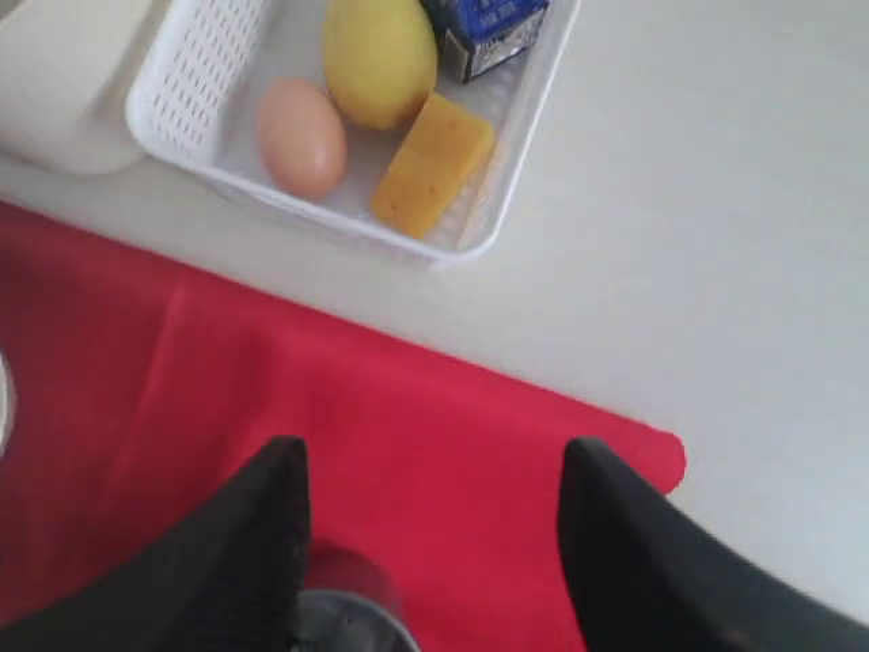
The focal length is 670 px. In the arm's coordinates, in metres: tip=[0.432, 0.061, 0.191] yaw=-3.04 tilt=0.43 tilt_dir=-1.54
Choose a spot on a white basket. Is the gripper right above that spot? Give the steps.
White basket: pixel (219, 50)
Going straight down, the gripper lands at: (412, 399)
Gap right in the picture: about -0.090 m
Gap up in the picture: about 0.155 m
Picture right, in the arm's axes = (cos(yaw), sin(yaw)) = (cos(-3.04), sin(-3.04)) = (-0.995, -0.101)
Picture up, in the arm's axes = (-sin(yaw), cos(yaw)) = (0.101, -0.995)
Move = gap right * picture right + gap up * picture up = -0.090 * (-0.995, -0.101) + 0.155 * (0.101, -0.995) = (0.105, -0.145) m
New position = tip + move = (0.432, 0.061) + (0.105, -0.145) = (0.537, -0.084) m
Distance to move = sqrt(0.105^2 + (-0.145)^2) = 0.179 m
Lined up (within 0.02 m)? 0.179 >= 0.02, so no
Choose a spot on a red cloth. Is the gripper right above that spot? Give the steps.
Red cloth: pixel (158, 370)
Going straight down, the gripper lands at: (412, 399)
Gap right in the picture: about -0.119 m
Gap up in the picture: about 0.012 m
Picture right, in the arm's axes = (cos(yaw), sin(yaw)) = (cos(-3.04), sin(-3.04)) = (-0.995, -0.101)
Picture up, in the arm's axes = (-sin(yaw), cos(yaw)) = (0.101, -0.995)
Move = gap right * picture right + gap up * picture up = -0.119 * (-0.995, -0.101) + 0.012 * (0.101, -0.995) = (0.120, 0.000) m
New position = tip + move = (0.432, 0.061) + (0.120, 0.000) = (0.552, 0.061) m
Distance to move = sqrt(0.120^2 + 0.000^2) = 0.120 m
Lined up (within 0.02 m)? 0.120 >= 0.02, so no
